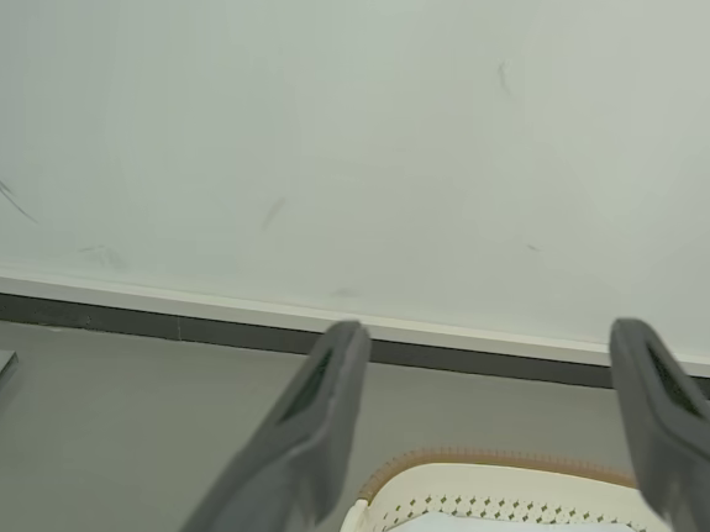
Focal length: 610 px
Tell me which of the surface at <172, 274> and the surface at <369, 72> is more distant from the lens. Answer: The surface at <172, 274>
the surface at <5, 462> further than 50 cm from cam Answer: Yes
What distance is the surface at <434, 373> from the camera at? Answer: ~77.0 cm
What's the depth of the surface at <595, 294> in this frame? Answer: ~68.7 cm
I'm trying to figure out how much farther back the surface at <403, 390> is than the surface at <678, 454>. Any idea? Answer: ~67.2 cm
